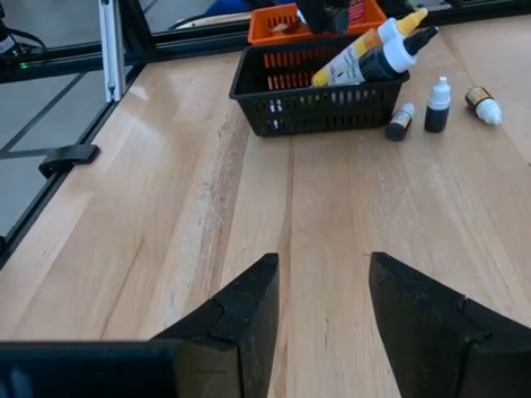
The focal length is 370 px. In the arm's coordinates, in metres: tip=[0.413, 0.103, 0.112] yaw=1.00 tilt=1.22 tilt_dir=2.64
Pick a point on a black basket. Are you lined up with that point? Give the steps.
Black basket: pixel (288, 107)
Where the gripper would land if lowered straight down: below the picture
Gap right in the picture ≈ -0.023 m
Gap up in the picture ≈ 0.240 m
Picture right, in the arm's axes = (cos(yaw), sin(yaw)) = (cos(1.00), sin(1.00)) = (0.540, 0.841)
Picture up, in the arm's axes = (-sin(yaw), cos(yaw)) = (-0.841, 0.540)
Move = gap right × picture right + gap up × picture up = -0.023 × (0.540, 0.841) + 0.240 × (-0.841, 0.540) = (-0.214, 0.110) m
Goal = tip + move = (0.413, 0.103) + (-0.214, 0.110) = (0.199, 0.213) m
Distance to move = √((-0.214)² + 0.110²) = 0.241 m
Lined up (within 0.02 m)? 0.241 ≥ 0.02, so no
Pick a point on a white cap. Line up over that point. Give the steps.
White cap: pixel (440, 97)
Where the gripper would land if lowered straight down: below the picture
Gap right in the picture ≈ 0.108 m
Gap up in the picture ≈ 0.224 m
Picture right, in the arm's axes = (cos(yaw), sin(yaw)) = (cos(1.00), sin(1.00)) = (0.540, 0.841)
Picture up, in the arm's axes = (-sin(yaw), cos(yaw)) = (-0.841, 0.540)
Move = gap right × picture right + gap up × picture up = 0.108 × (0.540, 0.841) + 0.224 × (-0.841, 0.540) = (-0.130, 0.212) m
Goal = tip + move = (0.413, 0.103) + (-0.130, 0.212) = (0.283, 0.315) m
Distance to move = √((-0.130)² + 0.212²) = 0.249 m
Already lined up (within 0.02 m)? 0.249 ≥ 0.02, so no
